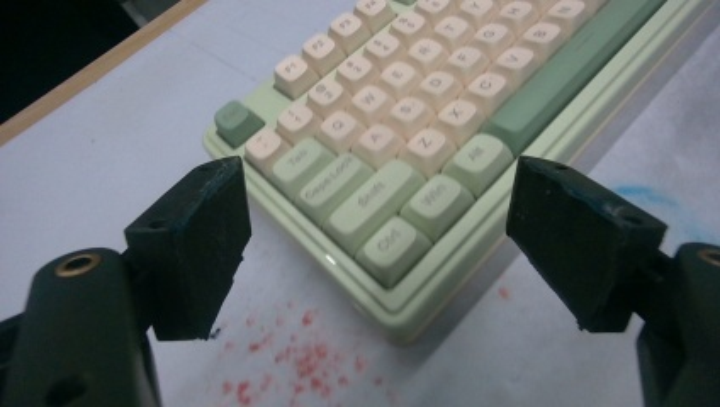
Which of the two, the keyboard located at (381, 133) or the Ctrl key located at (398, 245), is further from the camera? It would be the keyboard.
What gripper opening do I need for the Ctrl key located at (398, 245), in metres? It measures about 0.021m.
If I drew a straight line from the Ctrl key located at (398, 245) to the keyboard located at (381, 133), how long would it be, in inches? Roughly 2.0in in a straight line.
